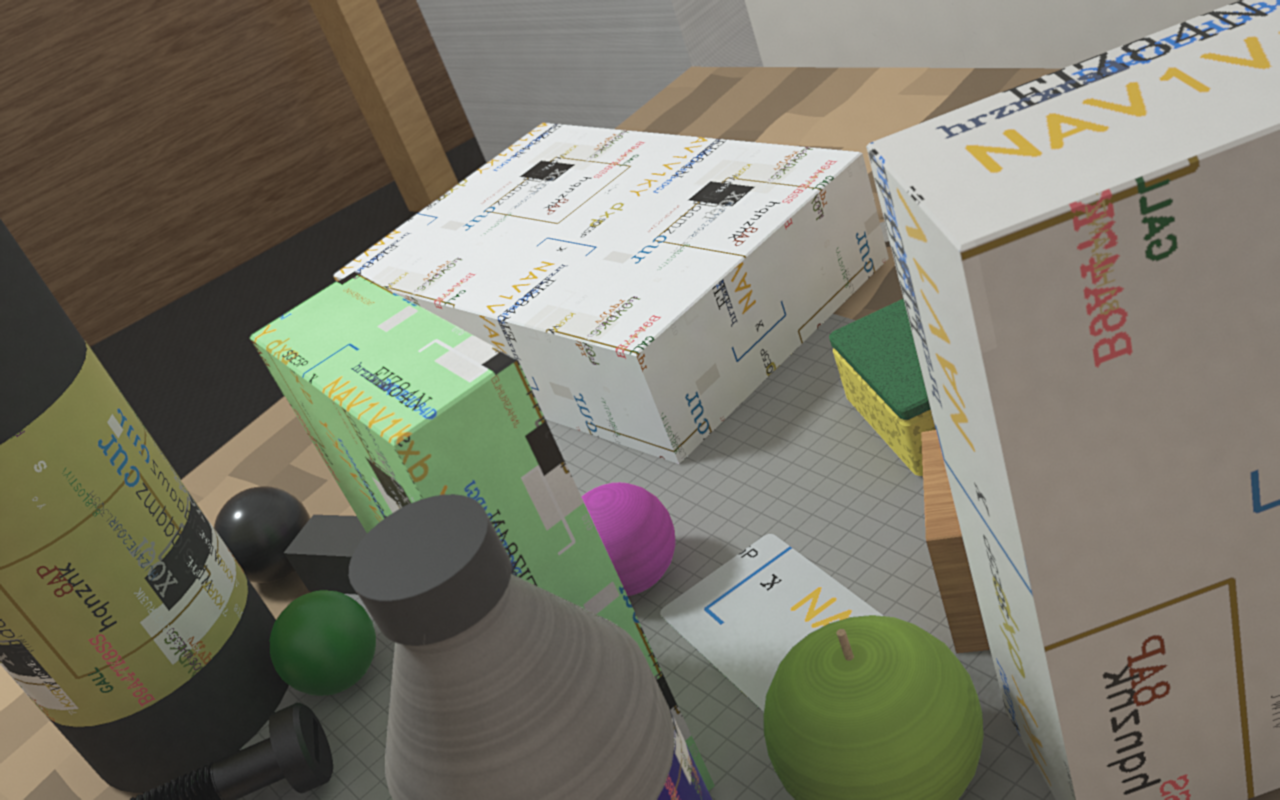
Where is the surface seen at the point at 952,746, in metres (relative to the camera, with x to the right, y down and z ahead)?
(0.084, 0.093, 0.348)

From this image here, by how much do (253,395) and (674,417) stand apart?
2020mm

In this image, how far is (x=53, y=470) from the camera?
1.386ft

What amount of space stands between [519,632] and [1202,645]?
0.17m

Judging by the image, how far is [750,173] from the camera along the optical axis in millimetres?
609

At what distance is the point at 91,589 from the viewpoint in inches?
17.36

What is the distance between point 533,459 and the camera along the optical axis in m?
0.33

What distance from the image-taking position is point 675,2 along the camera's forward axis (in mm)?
1863

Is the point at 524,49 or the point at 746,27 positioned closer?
the point at 746,27

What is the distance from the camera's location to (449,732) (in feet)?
0.86

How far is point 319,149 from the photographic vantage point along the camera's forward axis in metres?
2.94

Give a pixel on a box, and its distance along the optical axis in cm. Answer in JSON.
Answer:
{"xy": [640, 270], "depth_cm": 56.8}

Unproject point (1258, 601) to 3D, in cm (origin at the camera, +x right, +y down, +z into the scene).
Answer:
(14.7, 4.8, 30.8)

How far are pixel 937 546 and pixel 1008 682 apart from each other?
0.148ft

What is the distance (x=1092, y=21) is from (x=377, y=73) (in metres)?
2.06

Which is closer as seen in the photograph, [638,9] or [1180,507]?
[1180,507]

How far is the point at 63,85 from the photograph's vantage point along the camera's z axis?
2.64 metres

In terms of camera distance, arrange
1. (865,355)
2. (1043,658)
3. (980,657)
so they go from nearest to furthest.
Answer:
(1043,658)
(980,657)
(865,355)
